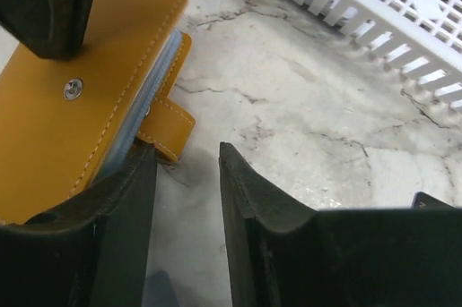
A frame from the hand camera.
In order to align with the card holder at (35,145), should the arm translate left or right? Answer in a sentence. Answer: From the hand's current position, the card holder at (35,145) is to the left.
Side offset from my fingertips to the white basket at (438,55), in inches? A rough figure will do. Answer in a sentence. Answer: The side-to-side move that centers the gripper on the white basket at (438,55) is 4 in right.
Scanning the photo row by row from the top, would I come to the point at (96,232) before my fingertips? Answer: No.
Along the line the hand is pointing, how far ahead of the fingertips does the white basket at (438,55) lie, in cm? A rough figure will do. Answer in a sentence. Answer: The fingertips would draw even with the white basket at (438,55) after a forward move of 2 cm.
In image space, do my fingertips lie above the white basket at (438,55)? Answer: No.
